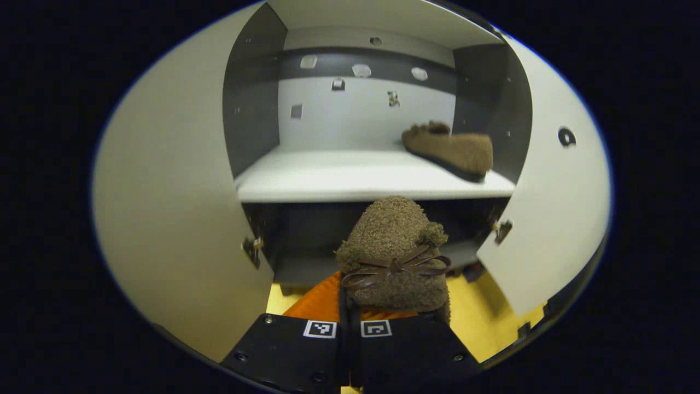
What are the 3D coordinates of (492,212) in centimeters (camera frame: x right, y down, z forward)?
(30.9, 2.9, 28.5)

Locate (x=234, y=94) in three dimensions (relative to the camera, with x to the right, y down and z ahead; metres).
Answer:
(-0.157, -0.164, 0.158)

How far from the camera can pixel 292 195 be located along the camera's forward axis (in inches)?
7.82

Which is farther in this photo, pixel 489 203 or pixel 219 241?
pixel 489 203

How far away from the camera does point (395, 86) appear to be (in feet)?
1.166

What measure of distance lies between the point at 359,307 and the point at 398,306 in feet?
0.079

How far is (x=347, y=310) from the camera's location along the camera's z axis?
0.276ft

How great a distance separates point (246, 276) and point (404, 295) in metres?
0.210

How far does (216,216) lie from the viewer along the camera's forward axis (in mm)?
143

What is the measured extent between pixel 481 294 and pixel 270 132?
2.759ft

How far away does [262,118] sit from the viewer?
279mm

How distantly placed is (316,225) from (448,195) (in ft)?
0.897

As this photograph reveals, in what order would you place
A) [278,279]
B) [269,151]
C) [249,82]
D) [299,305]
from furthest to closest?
[269,151]
[278,279]
[249,82]
[299,305]

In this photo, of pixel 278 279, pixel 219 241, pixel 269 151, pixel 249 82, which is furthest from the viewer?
pixel 269 151

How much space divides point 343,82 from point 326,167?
28.8cm

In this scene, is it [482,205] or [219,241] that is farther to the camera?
[482,205]

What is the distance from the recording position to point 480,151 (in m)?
0.201

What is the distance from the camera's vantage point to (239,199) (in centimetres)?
19.4

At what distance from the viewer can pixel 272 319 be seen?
0.204ft

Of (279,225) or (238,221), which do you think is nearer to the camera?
(238,221)

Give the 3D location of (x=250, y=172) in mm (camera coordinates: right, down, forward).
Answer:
(-154, -49, 240)

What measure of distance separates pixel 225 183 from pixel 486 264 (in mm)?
490

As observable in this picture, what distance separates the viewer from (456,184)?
8.96 inches
